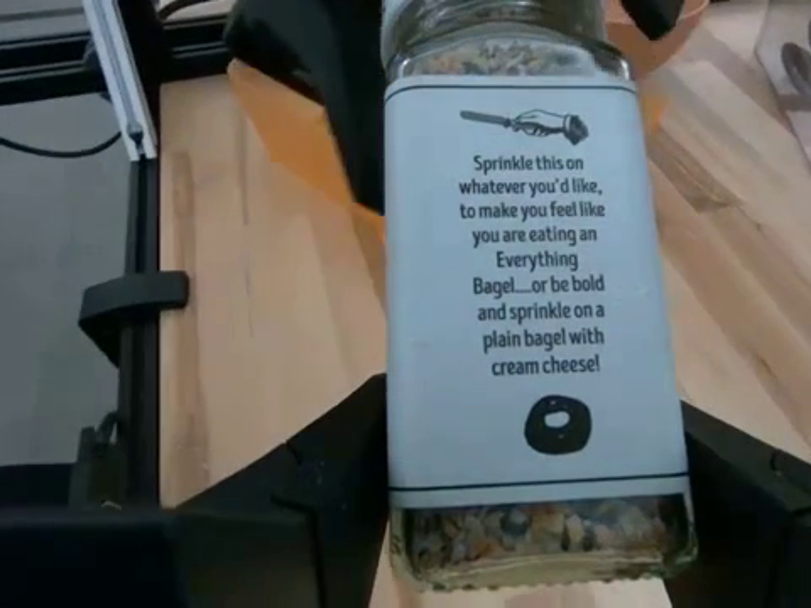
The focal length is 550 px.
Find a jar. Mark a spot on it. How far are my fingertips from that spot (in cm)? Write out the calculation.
Where the fingertips would meet: pixel (513, 401), depth ≈ 10.9 cm
Jar: pixel (544, 532), depth ≈ 7.2 cm
Ahead = object depth - fingertip depth = 7.2 - 10.9 = -3.7 cm
Right of the fingertips ≈ 0.1 cm
Down from the fingertips ≈ 1.1 cm
Straight-line distance = sqrt(ahead^2 + right^2 + down^2) = sqrt((-3.7)^2 + 0.1^2 + 1.1^2) = 3.9 cm
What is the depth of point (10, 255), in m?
1.51
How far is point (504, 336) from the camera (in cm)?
7.7
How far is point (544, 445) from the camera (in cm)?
7.5
